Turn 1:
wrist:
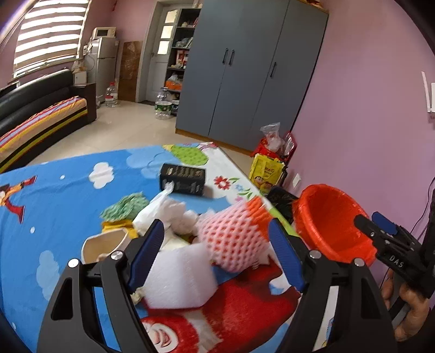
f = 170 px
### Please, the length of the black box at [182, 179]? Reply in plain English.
The overall length of the black box at [182, 179] works out to 84 millimetres.

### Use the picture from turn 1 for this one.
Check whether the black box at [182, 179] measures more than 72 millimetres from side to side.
No.

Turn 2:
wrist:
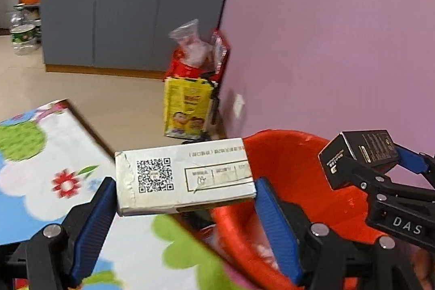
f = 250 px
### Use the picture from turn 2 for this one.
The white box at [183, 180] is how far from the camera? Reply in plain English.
The camera is separated from the white box at [183, 180] by 114 millimetres.

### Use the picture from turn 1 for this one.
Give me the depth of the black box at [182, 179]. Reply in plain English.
The black box at [182, 179] has a depth from the camera of 292 millimetres.

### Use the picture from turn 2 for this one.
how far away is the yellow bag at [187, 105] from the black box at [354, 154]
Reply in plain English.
The distance from the black box at [354, 154] to the yellow bag at [187, 105] is 1009 millimetres.

